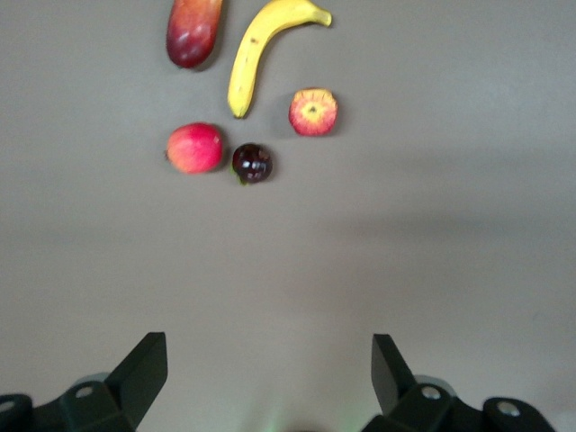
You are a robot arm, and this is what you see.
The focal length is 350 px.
Which edge of the photo, right or left, is the apple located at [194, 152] farther from?
right
Is the x-value of the apple larger than that of the banana in the image?
no
